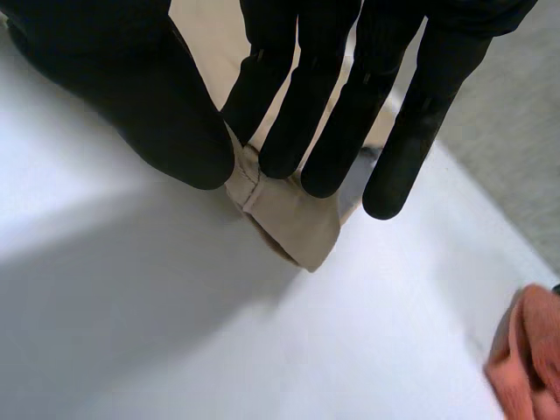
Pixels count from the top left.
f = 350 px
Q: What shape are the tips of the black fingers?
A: The fingertips are smooth and rounded.
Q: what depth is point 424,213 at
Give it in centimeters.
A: 36.5 cm
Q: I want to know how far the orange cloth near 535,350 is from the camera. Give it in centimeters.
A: 26.9 cm
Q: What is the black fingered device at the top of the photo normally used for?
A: Gripping and handling objects
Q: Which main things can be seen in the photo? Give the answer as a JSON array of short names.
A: ["black robot hand", "tan cloth", "white surface", "pinkish-orange cloth"]
